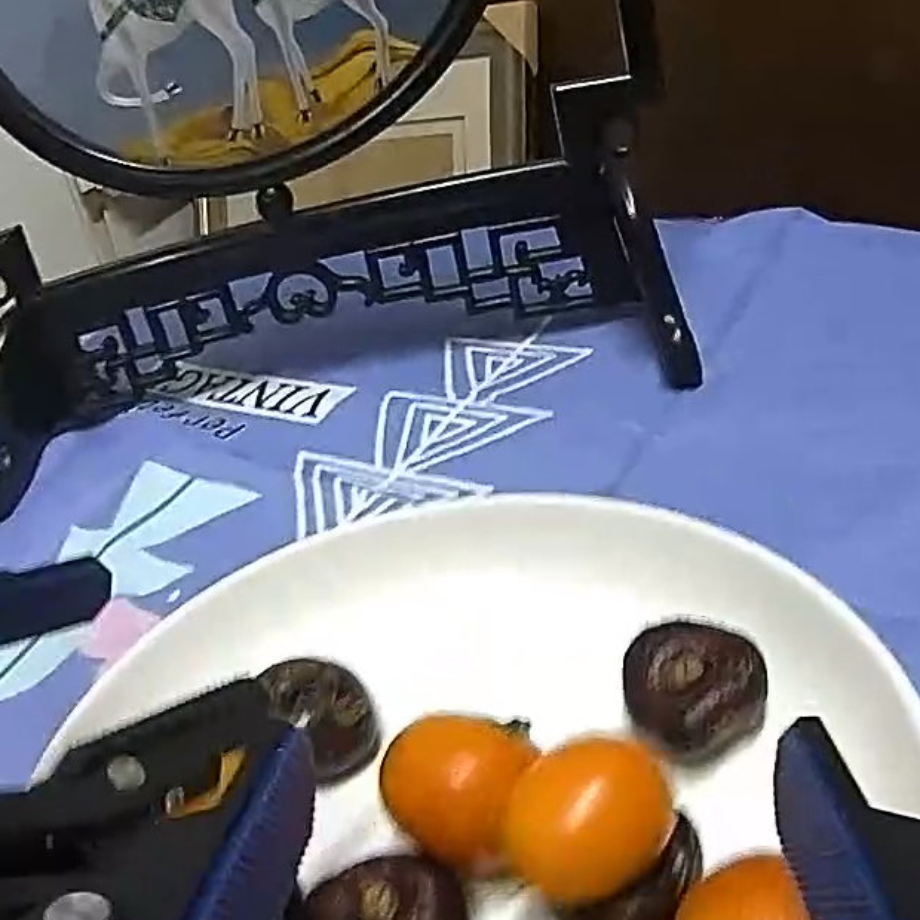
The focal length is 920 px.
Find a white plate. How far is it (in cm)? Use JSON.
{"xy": [514, 563], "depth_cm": 30.8}
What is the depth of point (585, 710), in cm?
27.1
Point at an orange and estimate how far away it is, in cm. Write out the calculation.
Location: (588, 815)
Edge pixels: (506, 861), (668, 780)
Size in pixels = √((668 - 506)² + (861 - 780)²) = 181 px
True size ≈ 3.8 cm
Distance = focal length · true size / size in pixels = 920 · 3.8 / 181 = 19.3 cm
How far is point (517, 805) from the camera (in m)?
0.184
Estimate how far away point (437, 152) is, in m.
1.211
